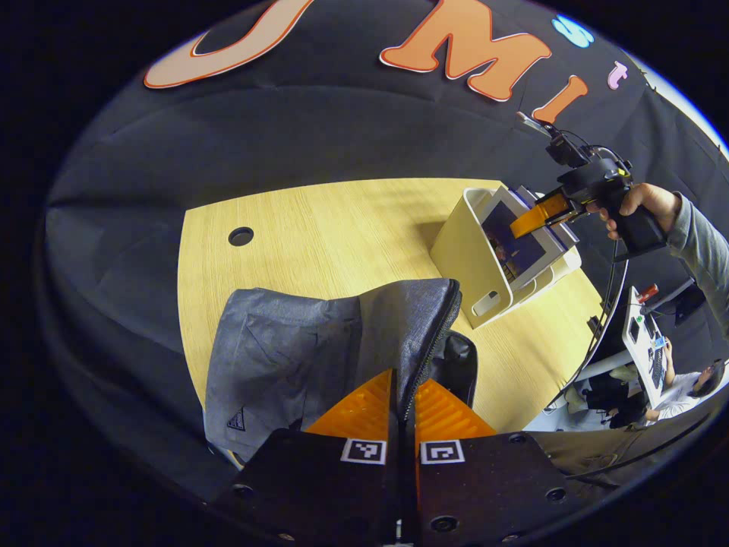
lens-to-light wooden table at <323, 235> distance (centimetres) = 51
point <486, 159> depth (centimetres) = 64
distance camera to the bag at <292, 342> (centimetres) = 34
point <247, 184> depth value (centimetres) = 49
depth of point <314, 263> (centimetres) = 46
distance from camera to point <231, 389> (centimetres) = 27
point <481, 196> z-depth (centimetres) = 43
